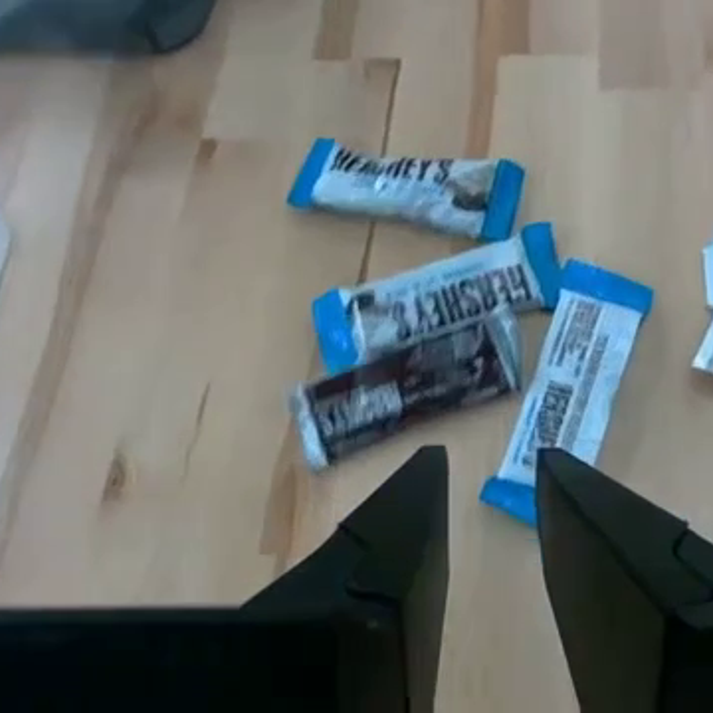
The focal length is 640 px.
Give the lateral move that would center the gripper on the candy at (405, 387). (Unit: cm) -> left by 2.1
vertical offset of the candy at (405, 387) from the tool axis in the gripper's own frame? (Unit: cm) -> down by 2.9
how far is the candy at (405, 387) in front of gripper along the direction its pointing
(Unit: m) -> 0.110
